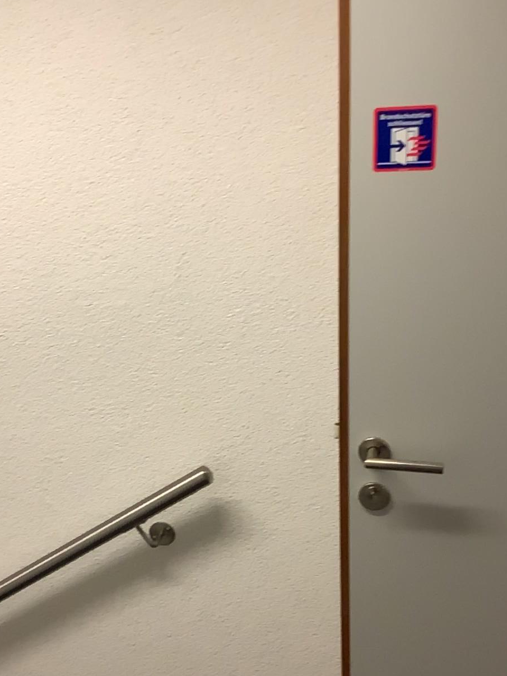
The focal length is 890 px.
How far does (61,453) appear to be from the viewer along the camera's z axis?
76.6 inches

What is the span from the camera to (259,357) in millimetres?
1802

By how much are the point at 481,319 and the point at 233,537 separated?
2.62 ft

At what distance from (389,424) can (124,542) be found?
0.77 metres

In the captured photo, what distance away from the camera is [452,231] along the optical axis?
1389 mm

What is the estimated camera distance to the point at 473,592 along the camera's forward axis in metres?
1.56

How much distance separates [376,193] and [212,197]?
42 centimetres

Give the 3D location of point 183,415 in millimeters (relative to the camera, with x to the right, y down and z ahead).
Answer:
(-147, 165, 1871)

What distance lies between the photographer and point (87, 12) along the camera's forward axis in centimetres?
166

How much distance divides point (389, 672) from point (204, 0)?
1.26 metres

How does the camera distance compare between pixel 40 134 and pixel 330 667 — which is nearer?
pixel 40 134

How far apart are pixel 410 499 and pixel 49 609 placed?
1009mm

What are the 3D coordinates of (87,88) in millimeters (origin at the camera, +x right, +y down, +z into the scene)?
(-315, -470, 1699)

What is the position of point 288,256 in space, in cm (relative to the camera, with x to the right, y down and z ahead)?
(7, -15, 172)

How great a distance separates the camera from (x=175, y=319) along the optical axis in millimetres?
1810

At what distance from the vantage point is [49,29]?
1677 millimetres

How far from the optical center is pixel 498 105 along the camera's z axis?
4.35 ft

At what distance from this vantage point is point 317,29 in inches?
61.8

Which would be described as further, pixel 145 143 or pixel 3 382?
pixel 3 382

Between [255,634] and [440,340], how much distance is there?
2.99 feet
